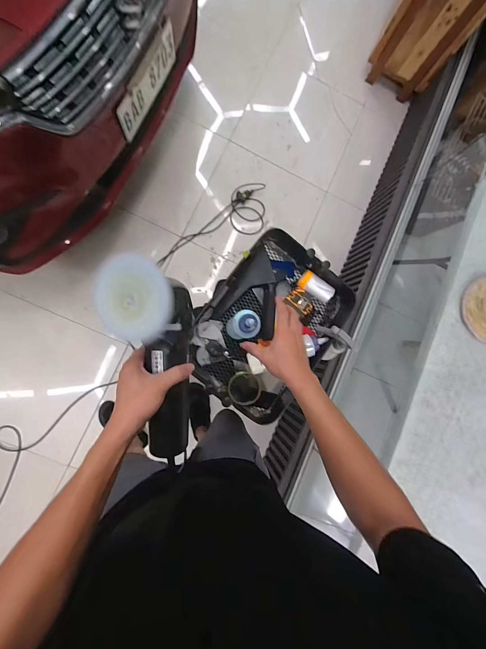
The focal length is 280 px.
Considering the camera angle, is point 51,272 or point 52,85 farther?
point 51,272

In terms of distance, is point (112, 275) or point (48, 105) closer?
point (112, 275)

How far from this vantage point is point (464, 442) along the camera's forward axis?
81.2 centimetres

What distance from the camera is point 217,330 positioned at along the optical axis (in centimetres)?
74.0

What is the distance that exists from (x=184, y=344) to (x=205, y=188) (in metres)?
1.303

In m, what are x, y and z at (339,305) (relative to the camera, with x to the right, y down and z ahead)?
(0.278, -0.055, 0.814)

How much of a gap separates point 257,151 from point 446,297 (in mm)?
1294

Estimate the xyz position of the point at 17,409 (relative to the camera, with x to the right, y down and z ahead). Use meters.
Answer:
(-1.069, 0.402, 1.340)

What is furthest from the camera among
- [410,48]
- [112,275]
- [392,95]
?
[392,95]

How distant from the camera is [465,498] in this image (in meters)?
0.796

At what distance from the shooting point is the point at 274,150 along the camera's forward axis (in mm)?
1612

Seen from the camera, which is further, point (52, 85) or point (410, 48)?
point (410, 48)

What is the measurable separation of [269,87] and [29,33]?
1.611 m

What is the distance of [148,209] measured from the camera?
145.5 cm

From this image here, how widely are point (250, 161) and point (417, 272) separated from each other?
1.143 metres

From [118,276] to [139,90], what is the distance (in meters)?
0.956

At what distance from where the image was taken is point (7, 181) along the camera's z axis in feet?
3.086

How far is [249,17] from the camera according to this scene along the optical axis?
69.24 inches

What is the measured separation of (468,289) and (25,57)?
126.9 cm

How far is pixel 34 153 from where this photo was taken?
95.2 cm

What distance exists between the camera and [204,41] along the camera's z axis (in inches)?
80.96

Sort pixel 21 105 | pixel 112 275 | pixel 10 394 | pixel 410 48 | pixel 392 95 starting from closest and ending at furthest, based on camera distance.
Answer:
pixel 112 275 < pixel 21 105 < pixel 10 394 < pixel 410 48 < pixel 392 95

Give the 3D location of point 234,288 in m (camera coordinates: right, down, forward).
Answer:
(-0.022, -0.098, 0.762)
